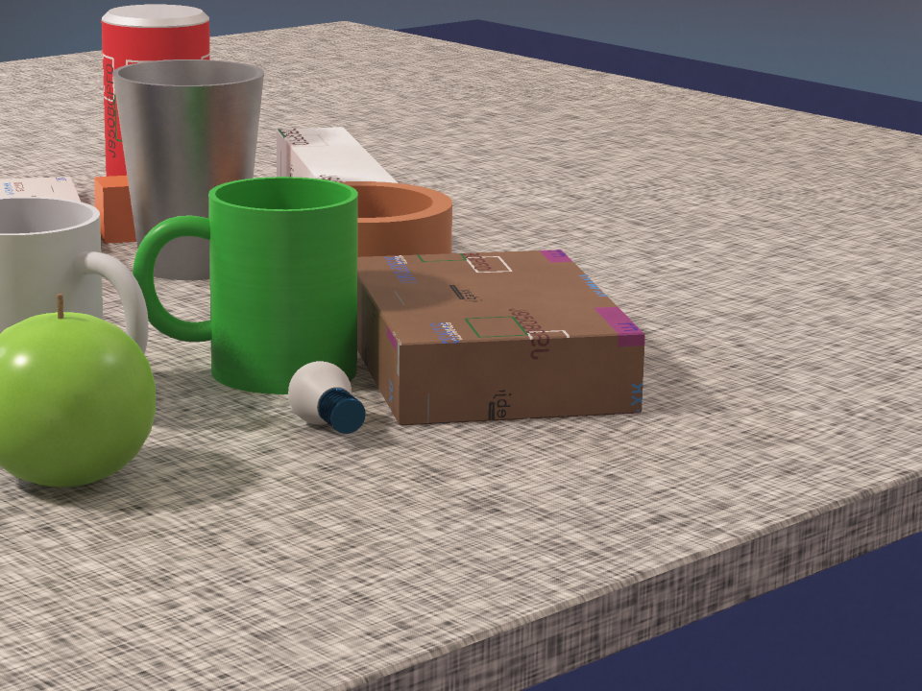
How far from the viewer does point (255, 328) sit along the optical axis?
1058mm

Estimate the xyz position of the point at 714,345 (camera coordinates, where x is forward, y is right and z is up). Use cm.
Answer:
(115.4, 13.0, 0.0)

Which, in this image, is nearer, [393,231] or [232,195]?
[232,195]

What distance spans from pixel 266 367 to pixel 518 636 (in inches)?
11.11

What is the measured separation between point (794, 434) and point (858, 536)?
0.080 m

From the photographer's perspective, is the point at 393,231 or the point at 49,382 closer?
the point at 49,382

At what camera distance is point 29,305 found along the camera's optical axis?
39.33 inches

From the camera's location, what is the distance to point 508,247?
1.338 metres

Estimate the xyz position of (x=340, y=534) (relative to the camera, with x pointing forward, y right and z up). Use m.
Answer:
(0.899, -0.048, -0.075)

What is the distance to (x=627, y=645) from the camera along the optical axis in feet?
2.846

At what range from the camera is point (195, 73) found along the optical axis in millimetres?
1288

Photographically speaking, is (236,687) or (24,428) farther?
(24,428)

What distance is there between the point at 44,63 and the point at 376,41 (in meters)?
0.308

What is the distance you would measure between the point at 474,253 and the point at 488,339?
0.152m

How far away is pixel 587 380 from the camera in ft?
3.406

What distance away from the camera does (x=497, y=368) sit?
102.7 centimetres

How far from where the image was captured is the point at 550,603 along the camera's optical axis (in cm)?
83.7

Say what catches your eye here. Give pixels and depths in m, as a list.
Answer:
- bulb (326, 397): 1.000 m
- cup (185, 145): 1.223 m
